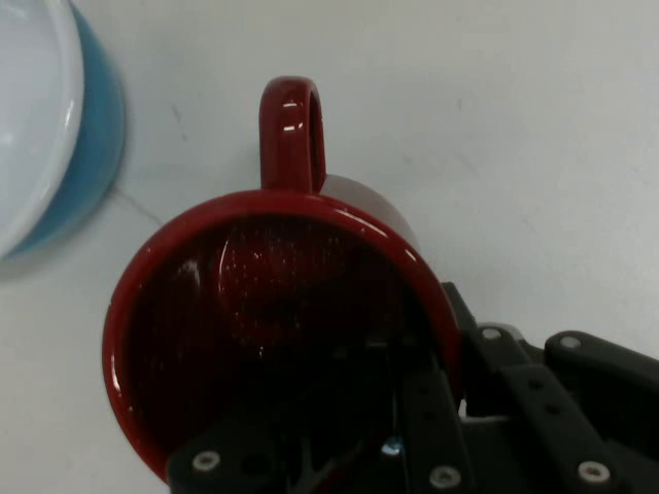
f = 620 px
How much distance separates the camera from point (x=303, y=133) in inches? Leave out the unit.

6.5

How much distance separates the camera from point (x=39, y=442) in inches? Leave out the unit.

12.3

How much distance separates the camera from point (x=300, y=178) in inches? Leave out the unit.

6.4

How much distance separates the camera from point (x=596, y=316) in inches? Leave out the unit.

9.7

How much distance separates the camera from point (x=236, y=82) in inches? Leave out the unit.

11.3

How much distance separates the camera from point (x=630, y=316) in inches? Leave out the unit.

9.5

